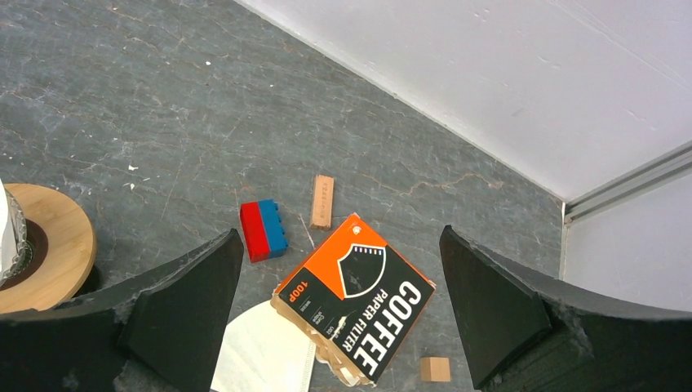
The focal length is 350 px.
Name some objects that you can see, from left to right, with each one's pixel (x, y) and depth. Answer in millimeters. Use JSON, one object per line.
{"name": "round wooden stand", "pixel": [65, 239], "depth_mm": 283}
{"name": "red and blue block", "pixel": [260, 220], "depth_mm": 409}
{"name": "white paper filter", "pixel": [261, 350], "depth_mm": 365}
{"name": "wooden block", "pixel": [321, 211], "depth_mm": 458}
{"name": "coffee paper filter box", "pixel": [355, 296], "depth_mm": 378}
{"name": "wooden block", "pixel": [436, 369], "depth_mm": 401}

